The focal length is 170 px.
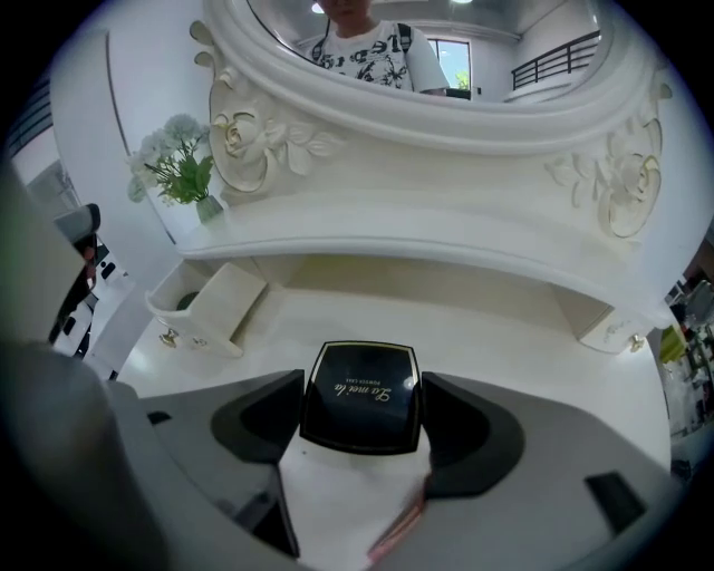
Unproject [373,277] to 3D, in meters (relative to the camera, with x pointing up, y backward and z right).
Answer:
(0.016, -0.212, 0.018)

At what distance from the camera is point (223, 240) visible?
0.143 metres

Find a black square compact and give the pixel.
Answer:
[365, 396]

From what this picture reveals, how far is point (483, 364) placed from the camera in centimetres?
12.3

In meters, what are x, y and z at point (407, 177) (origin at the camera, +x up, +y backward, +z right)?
(0.121, -0.158, 0.053)

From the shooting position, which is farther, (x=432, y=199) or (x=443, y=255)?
(x=432, y=199)

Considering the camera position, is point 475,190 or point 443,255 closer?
point 443,255

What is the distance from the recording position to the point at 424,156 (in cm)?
13.7

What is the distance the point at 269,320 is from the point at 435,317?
184 mm

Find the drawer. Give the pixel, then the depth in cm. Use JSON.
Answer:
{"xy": [206, 300], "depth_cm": 12.3}

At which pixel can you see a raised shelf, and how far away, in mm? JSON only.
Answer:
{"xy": [446, 240], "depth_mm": 96}

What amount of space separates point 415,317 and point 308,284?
5.39 inches

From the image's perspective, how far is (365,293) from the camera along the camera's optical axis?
7.64 inches

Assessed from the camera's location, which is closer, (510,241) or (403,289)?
(510,241)

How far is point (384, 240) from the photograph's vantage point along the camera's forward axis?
10.3 centimetres

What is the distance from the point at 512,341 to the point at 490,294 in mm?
62

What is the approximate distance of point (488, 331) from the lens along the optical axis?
5.62 inches

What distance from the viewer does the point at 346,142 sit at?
14.7 cm

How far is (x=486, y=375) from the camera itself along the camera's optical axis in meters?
0.116

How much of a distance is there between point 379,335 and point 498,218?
0.155 meters
